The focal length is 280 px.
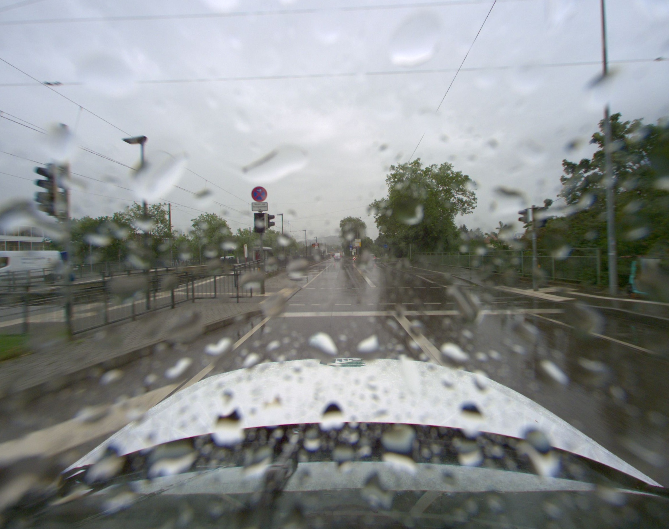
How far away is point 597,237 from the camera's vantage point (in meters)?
10.2

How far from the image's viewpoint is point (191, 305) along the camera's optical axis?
823 centimetres

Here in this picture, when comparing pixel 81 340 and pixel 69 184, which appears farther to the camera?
pixel 69 184

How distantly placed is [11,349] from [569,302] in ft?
39.3

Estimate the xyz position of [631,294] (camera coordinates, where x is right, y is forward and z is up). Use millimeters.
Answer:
(8591, 7960, -861)

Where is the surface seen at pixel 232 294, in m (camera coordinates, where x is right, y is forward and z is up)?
(-3.77, 10.40, -1.10)

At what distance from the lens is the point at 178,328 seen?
5.48 metres

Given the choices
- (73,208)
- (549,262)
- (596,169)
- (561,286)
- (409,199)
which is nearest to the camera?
(73,208)

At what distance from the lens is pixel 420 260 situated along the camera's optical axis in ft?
119

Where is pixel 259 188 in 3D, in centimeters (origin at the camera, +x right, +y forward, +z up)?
(-285, 1048, 284)

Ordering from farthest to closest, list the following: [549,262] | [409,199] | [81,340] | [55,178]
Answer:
[409,199]
[549,262]
[55,178]
[81,340]

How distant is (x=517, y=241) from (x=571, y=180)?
179 inches

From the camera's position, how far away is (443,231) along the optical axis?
3523cm

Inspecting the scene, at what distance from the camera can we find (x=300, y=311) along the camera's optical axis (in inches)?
297

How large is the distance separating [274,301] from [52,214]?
18.5ft

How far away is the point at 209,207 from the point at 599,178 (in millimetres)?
21175

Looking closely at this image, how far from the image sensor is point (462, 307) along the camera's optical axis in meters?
7.73

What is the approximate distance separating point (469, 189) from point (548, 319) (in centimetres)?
3277

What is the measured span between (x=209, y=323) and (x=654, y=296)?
11743mm

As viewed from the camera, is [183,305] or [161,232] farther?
[161,232]

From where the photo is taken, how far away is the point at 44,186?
6264 mm

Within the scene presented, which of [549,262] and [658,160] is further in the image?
[658,160]

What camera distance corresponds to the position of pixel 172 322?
19.6 ft
